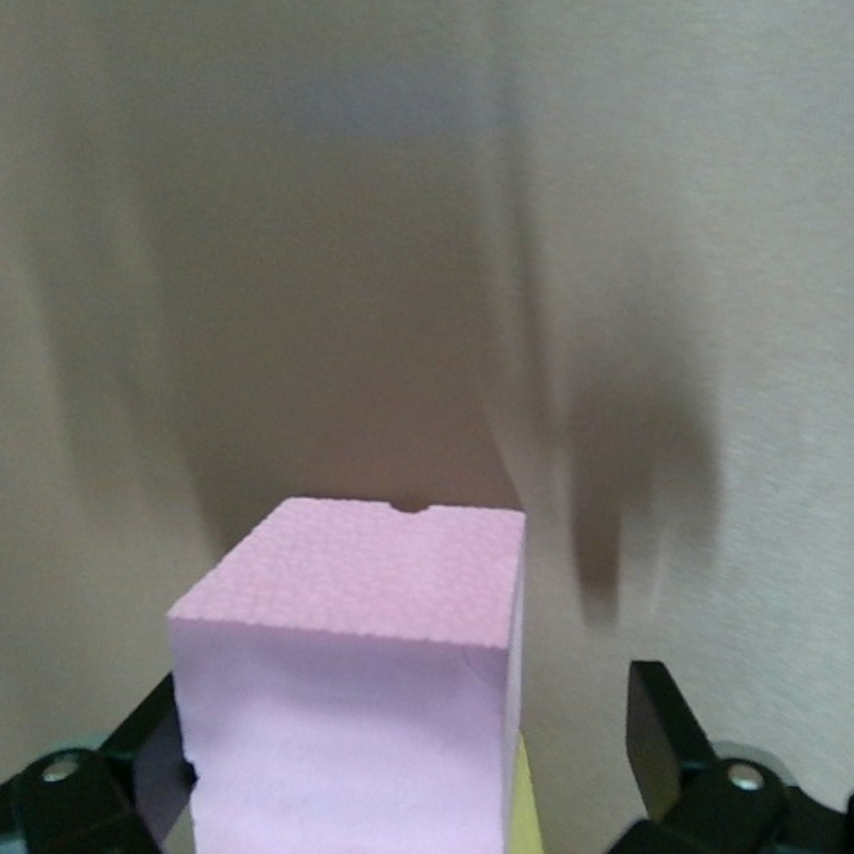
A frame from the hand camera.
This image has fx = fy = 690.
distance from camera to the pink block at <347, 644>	11.4 cm.
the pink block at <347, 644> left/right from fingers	1.0 cm to the left.
